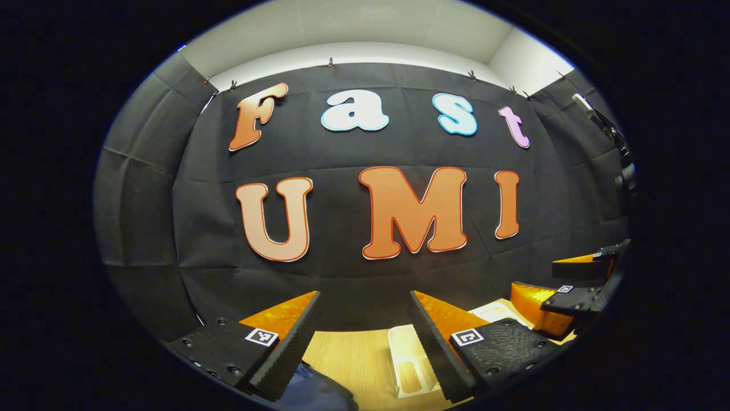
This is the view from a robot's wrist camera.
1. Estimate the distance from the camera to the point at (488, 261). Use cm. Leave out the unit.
56
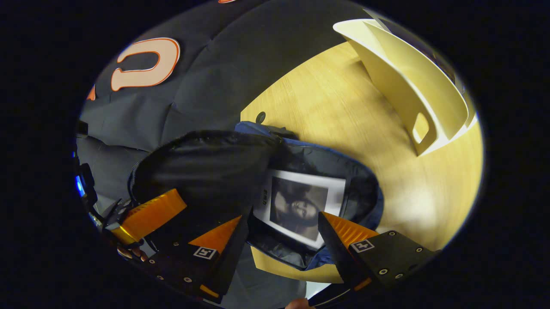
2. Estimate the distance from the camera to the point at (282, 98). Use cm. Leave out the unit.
44
